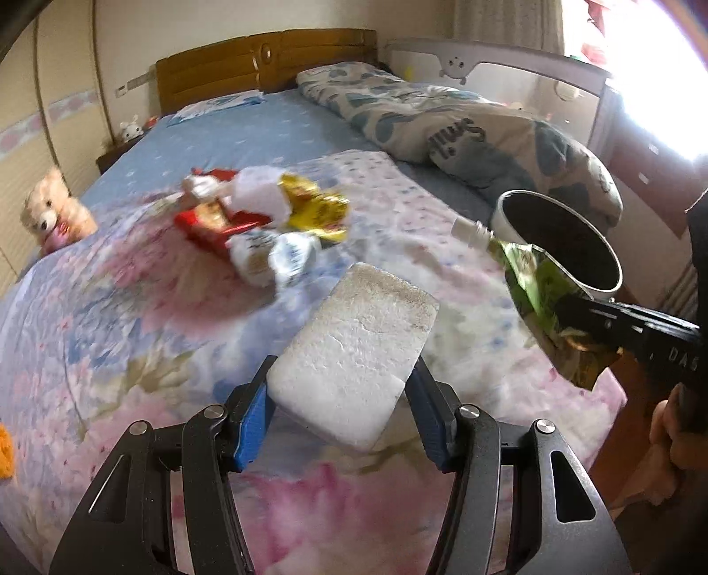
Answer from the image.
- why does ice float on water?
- Ice is less dense than liquid water because water expands as it freezes.
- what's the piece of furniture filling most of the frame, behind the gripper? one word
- Bed
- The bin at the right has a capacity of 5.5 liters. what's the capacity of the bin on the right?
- 5.5 liters
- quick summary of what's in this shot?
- A gripper holds a white block-shaped item over a floral-covered bed with crumpled wrappers on it, while a second gripper at the right holds a green pouch near a bin.
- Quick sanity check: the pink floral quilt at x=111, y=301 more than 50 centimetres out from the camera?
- no
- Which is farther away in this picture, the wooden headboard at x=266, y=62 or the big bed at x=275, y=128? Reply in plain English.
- The wooden headboard is the more distant one.
